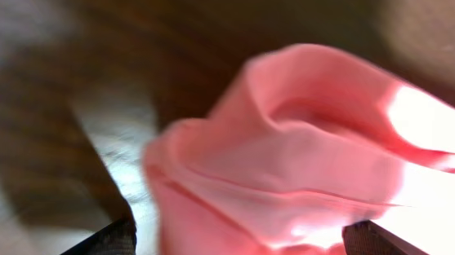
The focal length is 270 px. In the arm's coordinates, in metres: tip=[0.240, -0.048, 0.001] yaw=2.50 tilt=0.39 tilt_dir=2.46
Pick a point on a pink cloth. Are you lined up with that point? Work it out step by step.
Pink cloth: at (328, 148)
Spot straight below the gripper: (236, 228)
Error right in the picture ≈ 0.033 m
Error up in the picture ≈ 0.027 m
Picture right, in the arm's axes = (cos(yaw), sin(yaw)) = (cos(2.50), sin(2.50)) = (-0.801, 0.598)
Picture up, in the arm's axes = (-sin(yaw), cos(yaw)) = (-0.598, -0.801)
Move = error right × picture right + error up × picture up = 0.033 × (-0.801, 0.598) + 0.027 × (-0.598, -0.801) = (-0.043, -0.002) m
Goal = tip + move = (0.240, -0.048) + (-0.043, -0.002) = (0.197, -0.050) m
Length of the move = √((-0.043)² + (-0.002)²) = 0.043 m
Lined up (within 0.02 m)? 0.043 ≥ 0.02, so no
